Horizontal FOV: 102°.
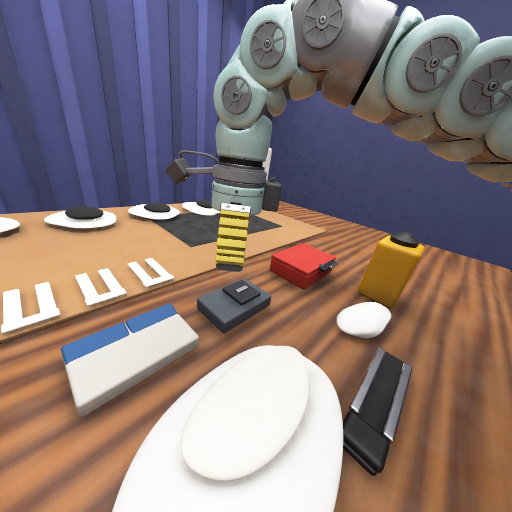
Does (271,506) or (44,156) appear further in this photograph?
(44,156)

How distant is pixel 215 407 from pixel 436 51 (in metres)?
0.348

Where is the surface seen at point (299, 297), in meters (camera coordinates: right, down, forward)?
(0.096, 0.092, 0.455)

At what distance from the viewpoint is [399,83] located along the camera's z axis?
0.174 m

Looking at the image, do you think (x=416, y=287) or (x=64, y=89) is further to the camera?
(x=64, y=89)

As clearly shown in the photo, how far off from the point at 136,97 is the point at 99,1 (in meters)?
0.385

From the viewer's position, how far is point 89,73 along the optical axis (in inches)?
43.84

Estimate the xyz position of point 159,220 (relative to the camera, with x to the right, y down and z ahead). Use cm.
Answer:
(-34.7, -12.8, 74.2)

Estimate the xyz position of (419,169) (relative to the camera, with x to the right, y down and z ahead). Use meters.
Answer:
(1.146, -0.606, 1.446)

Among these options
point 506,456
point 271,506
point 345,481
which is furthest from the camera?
point 506,456

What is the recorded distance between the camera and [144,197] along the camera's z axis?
1553 millimetres

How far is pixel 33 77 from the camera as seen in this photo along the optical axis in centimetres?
99.0

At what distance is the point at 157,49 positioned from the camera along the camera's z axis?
127.6 cm

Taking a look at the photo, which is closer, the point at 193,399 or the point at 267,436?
the point at 267,436

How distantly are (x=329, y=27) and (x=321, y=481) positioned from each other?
370 mm

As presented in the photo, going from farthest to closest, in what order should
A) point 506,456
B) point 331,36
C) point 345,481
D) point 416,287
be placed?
point 416,287 → point 506,456 → point 345,481 → point 331,36

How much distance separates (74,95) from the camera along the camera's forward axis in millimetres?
1097

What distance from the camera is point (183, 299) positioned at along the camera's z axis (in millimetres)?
398

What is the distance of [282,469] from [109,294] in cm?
35.5

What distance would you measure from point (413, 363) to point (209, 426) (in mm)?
336

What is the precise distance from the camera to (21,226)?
0.561 meters

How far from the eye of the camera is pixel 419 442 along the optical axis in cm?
23.5

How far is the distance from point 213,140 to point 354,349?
190.7 centimetres
